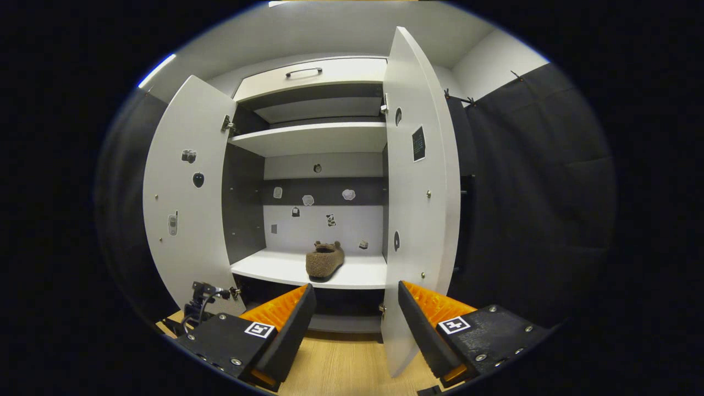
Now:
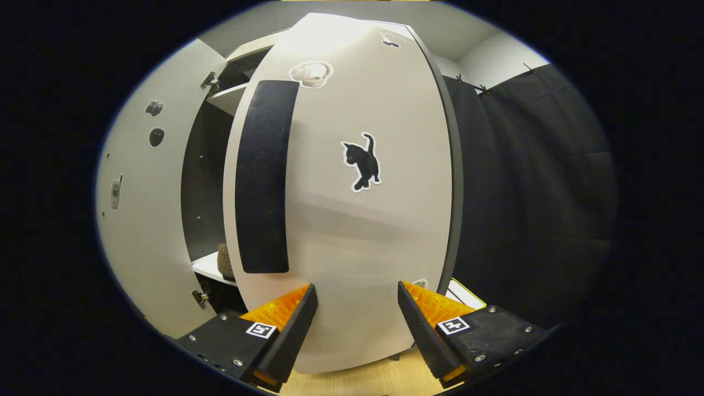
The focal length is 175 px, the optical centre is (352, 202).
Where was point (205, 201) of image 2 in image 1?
[237, 220]
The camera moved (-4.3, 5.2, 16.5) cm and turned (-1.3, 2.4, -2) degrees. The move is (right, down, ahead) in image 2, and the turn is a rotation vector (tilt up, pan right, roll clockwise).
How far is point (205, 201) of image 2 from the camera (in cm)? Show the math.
In image 1: (237, 220)
Lens distortion: too large to triangulate
Depth ≈ 35.6 cm
